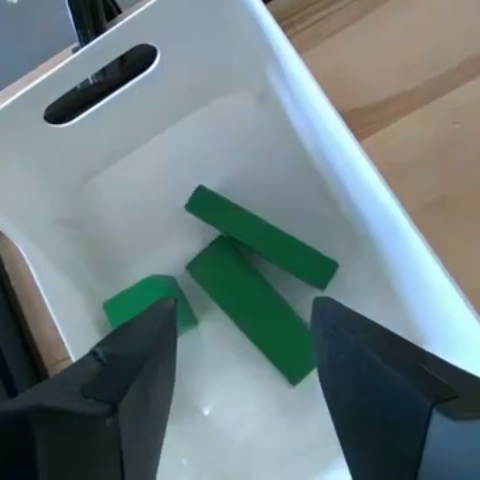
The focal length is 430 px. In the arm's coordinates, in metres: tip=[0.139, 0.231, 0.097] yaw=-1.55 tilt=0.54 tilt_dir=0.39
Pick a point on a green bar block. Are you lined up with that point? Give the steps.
Green bar block: at (279, 247)
Going straight down, the gripper lands at: (278, 315)
Error right in the picture ≈ 0.002 m
Error up in the picture ≈ 0.031 m
Picture right, in the arm's axes = (cos(yaw), sin(yaw)) = (cos(-1.55), sin(-1.55)) = (0.021, -1.000)
Picture up, in the arm's axes = (-sin(yaw), cos(yaw)) = (1.000, 0.021)
Move = error right × picture right + error up × picture up = 0.002 × (0.021, -1.000) + 0.031 × (1.000, 0.021) = (0.031, -0.001) m
Goal = tip + move = (0.139, 0.231) + (0.031, -0.001) = (0.170, 0.230) m
Length of the move = √(0.031² + (-0.001)²) = 0.031 m
Lined up (within 0.02 m)? 0.031 ≥ 0.02, so no
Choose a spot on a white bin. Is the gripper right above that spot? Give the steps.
White bin: at (223, 122)
Going straight down, the gripper lands at: (278, 315)
Error right in the picture ≈ -0.028 m
Error up in the picture ≈ 0.104 m
Picture right, in the arm's axes = (cos(yaw), sin(yaw)) = (cos(-1.55), sin(-1.55)) = (0.021, -1.000)
Picture up, in the arm's axes = (-sin(yaw), cos(yaw)) = (1.000, 0.021)
Move = error right × picture right + error up × picture up = -0.028 × (0.021, -1.000) + 0.104 × (1.000, 0.021) = (0.103, 0.030) m
Goal = tip + move = (0.139, 0.231) + (0.103, 0.030) = (0.242, 0.261) m
Length of the move = √(0.103² + 0.030²) = 0.107 m
Lined up (within 0.02 m)? 0.107 ≥ 0.02, so no
